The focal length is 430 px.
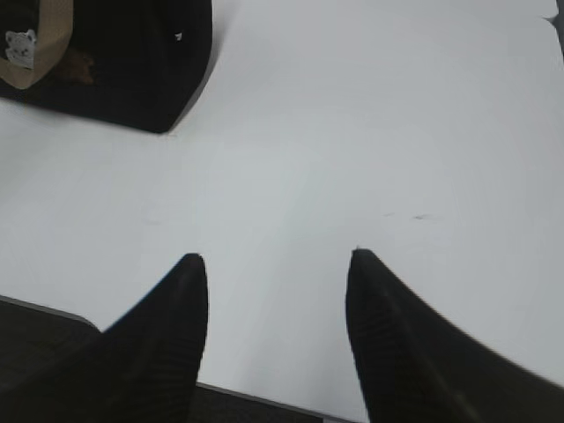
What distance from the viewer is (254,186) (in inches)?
15.18

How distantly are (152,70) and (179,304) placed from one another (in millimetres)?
339

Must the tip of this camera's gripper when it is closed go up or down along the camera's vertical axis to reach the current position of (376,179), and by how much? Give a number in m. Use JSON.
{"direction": "up", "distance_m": 0.040}

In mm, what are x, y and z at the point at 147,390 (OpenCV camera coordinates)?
(-21, 30, 66)

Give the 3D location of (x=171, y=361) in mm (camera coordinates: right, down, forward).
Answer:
(-21, 31, 82)

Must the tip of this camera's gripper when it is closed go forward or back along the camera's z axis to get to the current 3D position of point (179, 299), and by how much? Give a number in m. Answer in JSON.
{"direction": "back", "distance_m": 0.031}

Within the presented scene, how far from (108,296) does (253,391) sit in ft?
0.415

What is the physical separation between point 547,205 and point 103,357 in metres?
0.418

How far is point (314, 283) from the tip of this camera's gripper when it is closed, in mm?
222

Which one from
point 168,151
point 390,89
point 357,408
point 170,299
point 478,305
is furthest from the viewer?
point 390,89

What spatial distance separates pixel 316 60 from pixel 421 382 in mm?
454

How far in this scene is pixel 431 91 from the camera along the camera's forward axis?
46.9 centimetres

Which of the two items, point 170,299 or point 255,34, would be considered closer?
point 170,299

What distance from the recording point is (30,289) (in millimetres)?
322

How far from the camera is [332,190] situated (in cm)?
38.8

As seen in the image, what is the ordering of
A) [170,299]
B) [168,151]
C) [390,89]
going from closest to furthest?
[170,299]
[168,151]
[390,89]

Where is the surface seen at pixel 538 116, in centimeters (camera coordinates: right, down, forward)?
(26.7, -8.2, 45.6)

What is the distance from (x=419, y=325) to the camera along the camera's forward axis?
0.272ft

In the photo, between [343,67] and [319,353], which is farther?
[343,67]

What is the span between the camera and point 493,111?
45.7 centimetres

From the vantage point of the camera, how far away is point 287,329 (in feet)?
1.039

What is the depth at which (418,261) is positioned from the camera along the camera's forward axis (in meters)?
0.354

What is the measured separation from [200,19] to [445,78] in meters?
0.270

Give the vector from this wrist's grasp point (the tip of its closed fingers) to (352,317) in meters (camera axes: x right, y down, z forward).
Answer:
(0.019, 0.007, -0.007)

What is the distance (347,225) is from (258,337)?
0.393 ft

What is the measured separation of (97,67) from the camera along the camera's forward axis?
0.380 m

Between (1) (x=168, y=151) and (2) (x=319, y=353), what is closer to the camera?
(2) (x=319, y=353)
